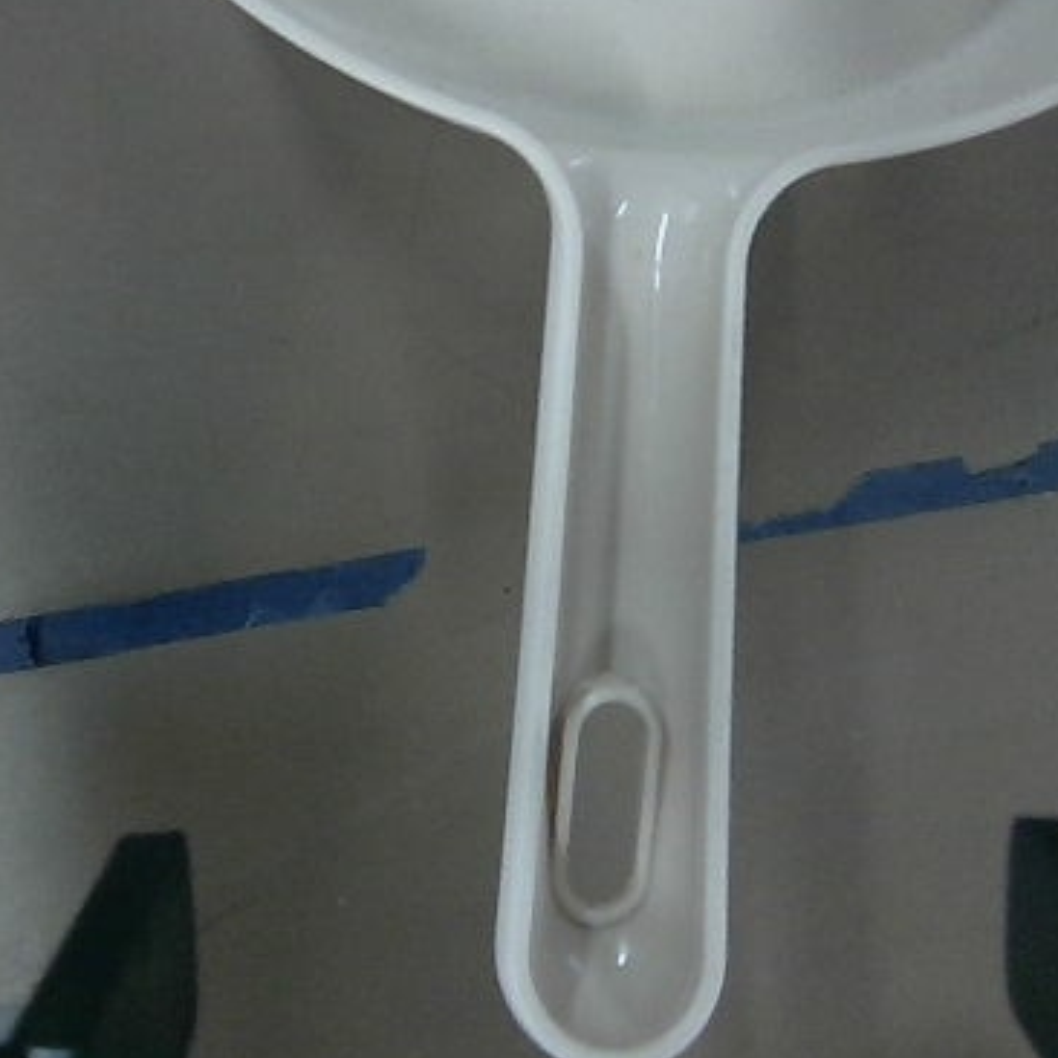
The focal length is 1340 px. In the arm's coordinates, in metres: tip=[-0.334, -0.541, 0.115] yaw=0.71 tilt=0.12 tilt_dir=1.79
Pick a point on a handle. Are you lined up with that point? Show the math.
Handle: pixel (576, 883)
Spot straight below the gripper: (563, 787)
Gap right in the picture ~ 0.002 m
Gap up in the picture ~ -0.015 m
Picture right, in the arm's axes = (cos(yaw), sin(yaw)) = (cos(0.71), sin(0.71)) = (0.758, 0.652)
Picture up, in the arm's axes = (-sin(yaw), cos(yaw)) = (-0.652, 0.758)
Move = gap right * picture right + gap up * picture up = 0.002 * (0.758, 0.652) + (-0.015) * (-0.652, 0.758) = (0.011, -0.010) m
Target = tip + move = (-0.334, -0.541) + (0.011, -0.010) = (-0.323, -0.551) m
Distance to move = sqrt(0.011**2 + (-0.010)**2) = 0.015 m
Lined up (within 0.02 m)? 0.015 < 0.02, so yes
